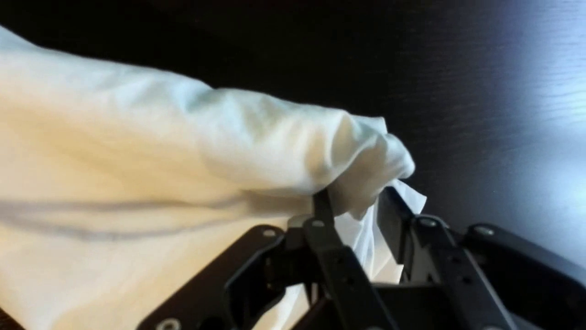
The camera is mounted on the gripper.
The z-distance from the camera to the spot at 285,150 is 14.1 cm.
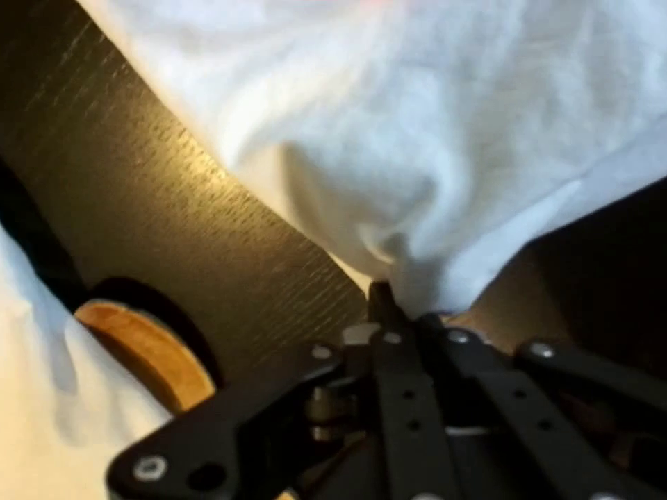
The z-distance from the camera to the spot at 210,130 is 14.5 cm.
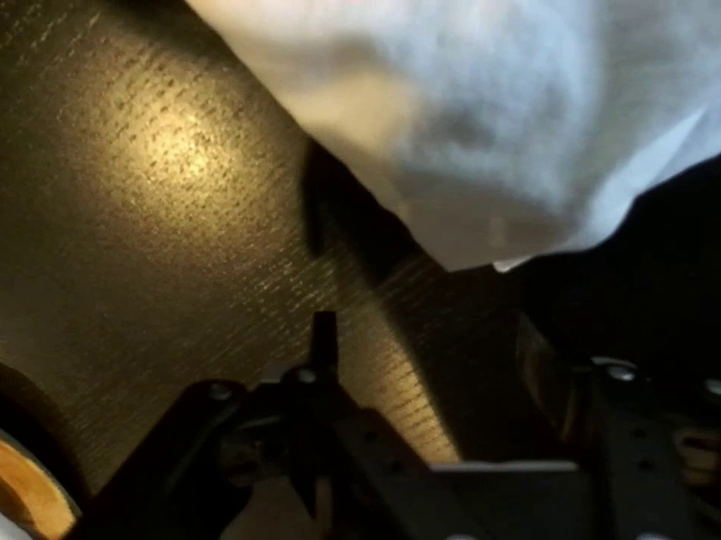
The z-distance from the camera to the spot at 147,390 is 20.9 cm.
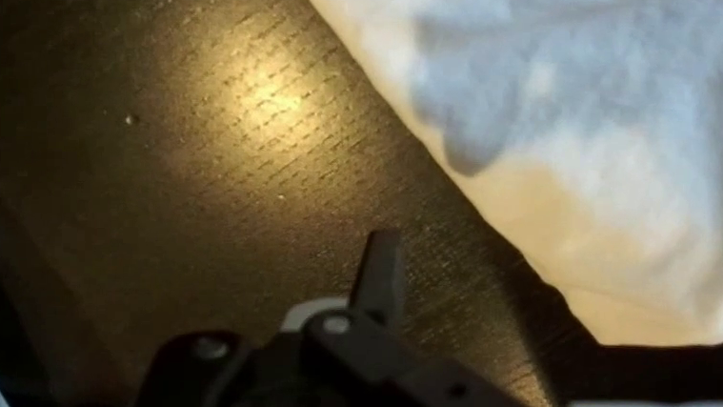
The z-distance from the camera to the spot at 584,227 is 18.4 cm.
